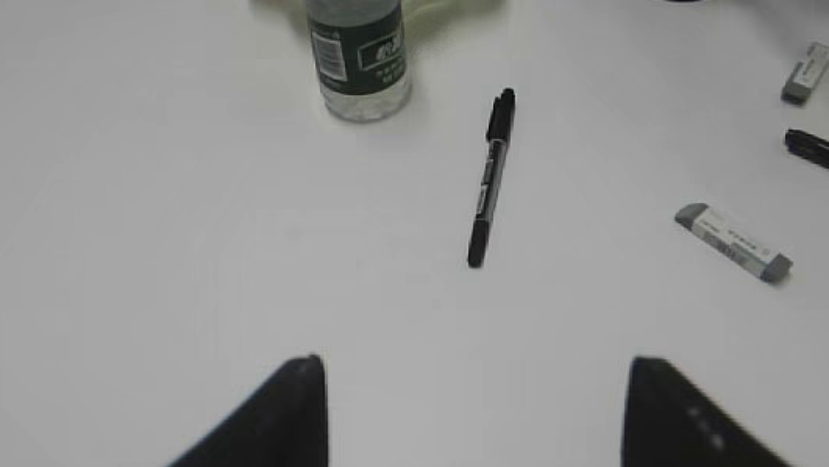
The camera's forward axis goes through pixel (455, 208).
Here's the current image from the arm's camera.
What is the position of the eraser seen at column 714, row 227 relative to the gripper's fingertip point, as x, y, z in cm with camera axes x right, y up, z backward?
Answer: (13.9, 2.4, -30.4)
